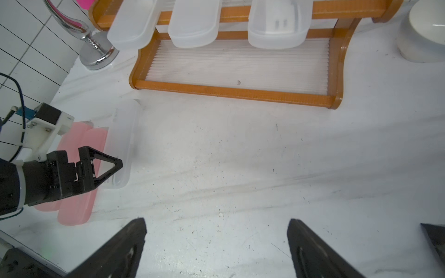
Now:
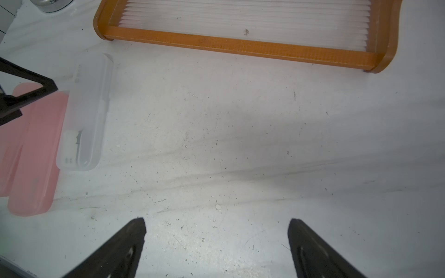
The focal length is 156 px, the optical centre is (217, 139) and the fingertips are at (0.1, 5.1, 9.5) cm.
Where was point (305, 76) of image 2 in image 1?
[284, 112]
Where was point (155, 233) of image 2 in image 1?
[171, 238]
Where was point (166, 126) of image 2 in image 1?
[180, 152]
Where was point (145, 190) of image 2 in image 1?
[164, 202]
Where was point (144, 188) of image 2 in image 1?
[163, 201]
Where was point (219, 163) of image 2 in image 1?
[221, 179]
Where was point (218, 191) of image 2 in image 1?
[221, 202]
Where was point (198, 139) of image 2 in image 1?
[204, 161]
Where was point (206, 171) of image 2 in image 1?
[211, 186]
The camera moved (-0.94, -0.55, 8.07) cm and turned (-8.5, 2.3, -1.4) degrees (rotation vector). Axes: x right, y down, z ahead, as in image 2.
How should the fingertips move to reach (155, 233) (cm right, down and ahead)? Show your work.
Same point in image 1: (171, 238)
Lens distortion: small, but non-square pixels can throw off triangulation
Depth: about 23.6 cm
Right of the camera: about -9.5 cm
Down from the camera: about 13.4 cm
From the fingertips = (right, down, depth) - fingertips = (-9.5, 13.4, 23.6) - (0.1, 5.1, 9.5) = (-9.6, 8.3, 14.1) cm
Is that point where the fingertips would close? no
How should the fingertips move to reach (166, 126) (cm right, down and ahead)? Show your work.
Same point in image 1: (180, 152)
Lens distortion: small
Corrected for the turn = (180, 152) rotated by (8.5, -2.3, 1.4) degrees = (173, 128)
Parallax in x = 173 - 166 = 7 px, too small to triangulate
Depth: about 27.0 cm
Right of the camera: about -8.9 cm
Down from the camera: about -2.1 cm
From the fingertips = (right, down, depth) - fingertips = (-8.9, -2.1, 27.0) - (0.1, 5.1, 9.5) = (-9.0, -7.2, 17.5) cm
Is that point where the fingertips would close? no
